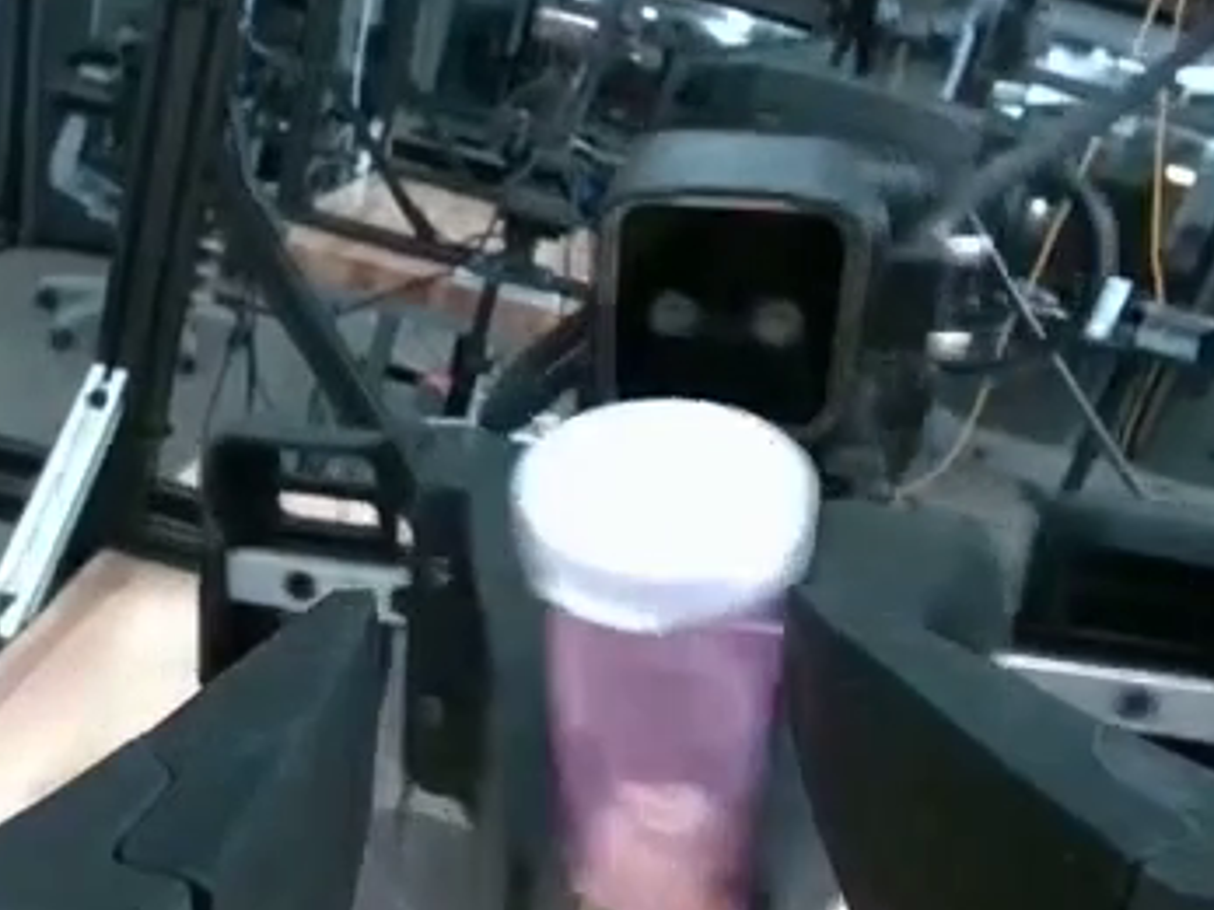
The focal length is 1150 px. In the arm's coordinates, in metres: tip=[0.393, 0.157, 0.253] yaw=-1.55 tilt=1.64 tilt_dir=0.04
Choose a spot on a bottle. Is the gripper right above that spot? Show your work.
Bottle: pixel (662, 687)
Spot straight below the gripper: (608, 646)
Offset right in the image ≈ 0.007 m
Offset up in the image ≈ 0.005 m, ignoring height (the point only appears below the landing spot because of the viewpoint)
Image right, in the arm's axes = (cos(yaw), sin(yaw)) = (cos(-1.55), sin(-1.55)) = (0.021, -1.000)
Image up, in the arm's axes = (-sin(yaw), cos(yaw)) = (1.000, 0.021)
Move = offset right × image right + offset up × image up = 0.007 × (0.021, -1.000) + 0.005 × (1.000, 0.021) = (0.005, -0.007) m
Goal = tip + move = (0.393, 0.157) + (0.005, -0.007) = (0.398, 0.150) m
Length of the move = √(0.005² + (-0.007)²) = 0.009 m
Lined up (within 0.02 m)? 0.009 < 0.02, so yes
